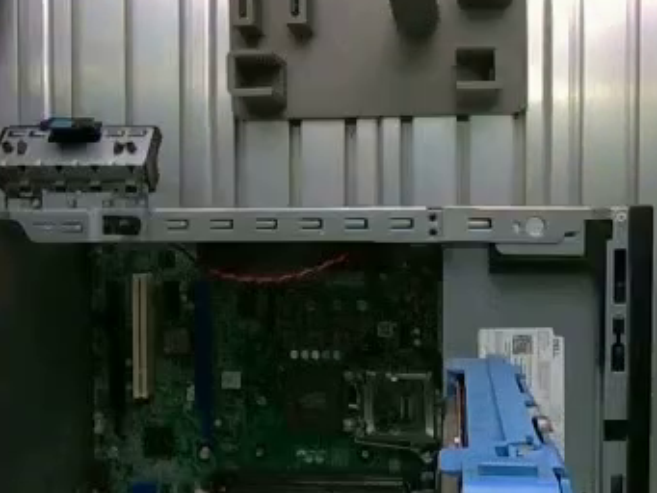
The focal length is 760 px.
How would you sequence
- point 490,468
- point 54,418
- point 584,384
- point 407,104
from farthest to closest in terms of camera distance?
point 407,104 → point 54,418 → point 584,384 → point 490,468

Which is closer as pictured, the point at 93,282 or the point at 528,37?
the point at 528,37

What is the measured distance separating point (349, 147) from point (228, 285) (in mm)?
129

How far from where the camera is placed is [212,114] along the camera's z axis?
1.844 ft

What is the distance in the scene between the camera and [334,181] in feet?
1.794

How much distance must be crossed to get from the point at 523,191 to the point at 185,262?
0.240m

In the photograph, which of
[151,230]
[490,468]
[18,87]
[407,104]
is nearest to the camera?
[490,468]

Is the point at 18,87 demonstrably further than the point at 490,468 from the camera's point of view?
Yes

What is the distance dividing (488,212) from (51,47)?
37.5 centimetres

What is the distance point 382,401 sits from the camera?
52.2 cm

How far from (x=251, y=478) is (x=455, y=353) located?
0.228 m

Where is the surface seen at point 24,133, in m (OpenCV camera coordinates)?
(-0.167, -0.063, 0.452)

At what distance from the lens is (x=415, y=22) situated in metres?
0.520

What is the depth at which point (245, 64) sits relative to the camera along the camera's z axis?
524 millimetres

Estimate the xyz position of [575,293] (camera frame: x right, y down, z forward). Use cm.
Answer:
(12.2, 2.3, 36.5)

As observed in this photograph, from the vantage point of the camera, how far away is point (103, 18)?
0.575 m

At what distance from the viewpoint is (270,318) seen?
0.537 meters

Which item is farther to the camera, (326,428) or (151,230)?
(326,428)

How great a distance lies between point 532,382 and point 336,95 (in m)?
0.262

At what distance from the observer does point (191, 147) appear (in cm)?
56.5

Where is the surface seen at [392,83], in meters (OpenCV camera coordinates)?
(0.045, -0.114, 0.535)

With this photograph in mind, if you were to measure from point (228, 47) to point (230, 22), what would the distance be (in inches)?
0.78

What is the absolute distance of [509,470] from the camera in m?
0.142
